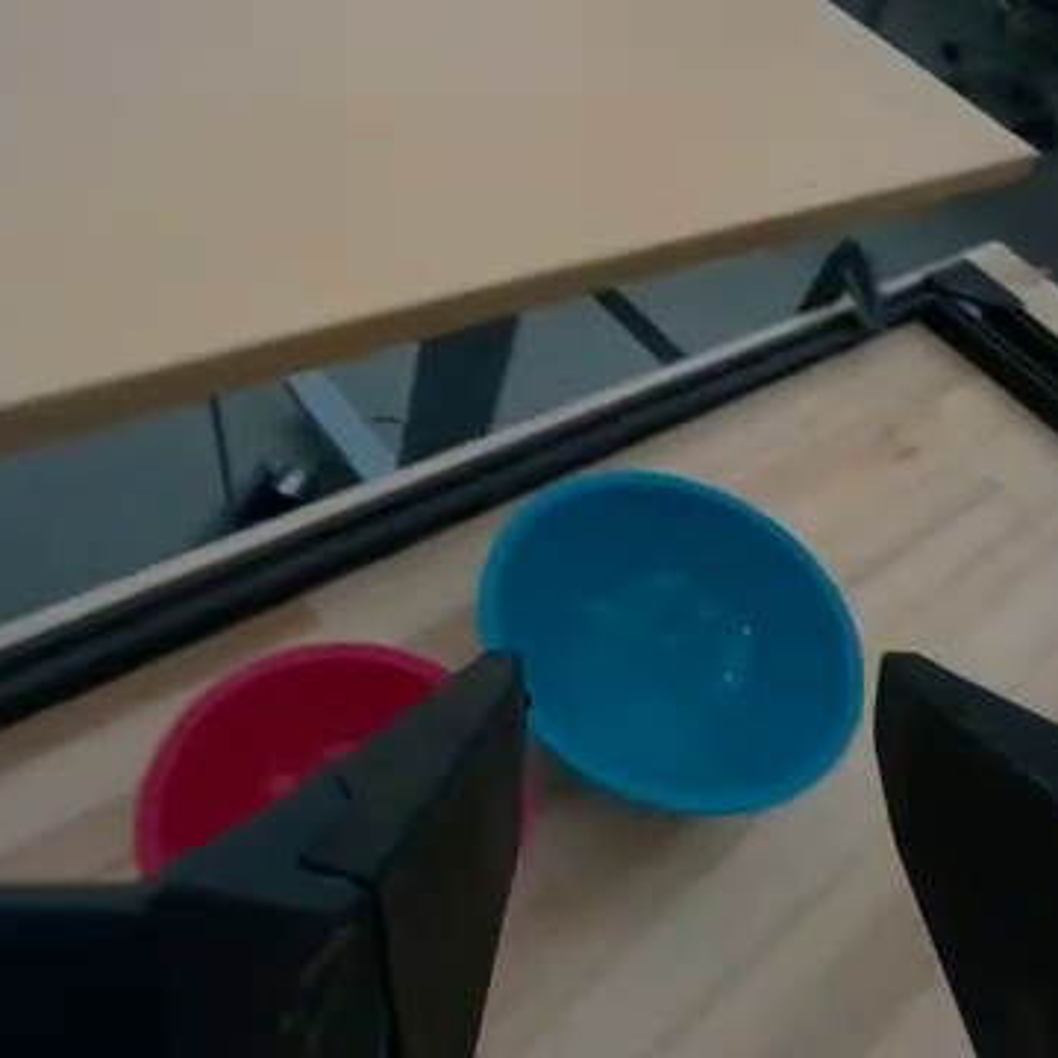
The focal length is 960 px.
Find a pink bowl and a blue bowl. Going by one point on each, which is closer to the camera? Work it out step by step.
Pink bowl: at (292, 747), depth: about 33.5 cm
Blue bowl: at (674, 645), depth: about 42.7 cm
Compare the depths: 33.5 < 42.7
Closer: pink bowl
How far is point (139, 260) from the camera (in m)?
0.46
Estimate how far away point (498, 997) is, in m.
0.33
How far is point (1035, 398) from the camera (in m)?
0.69
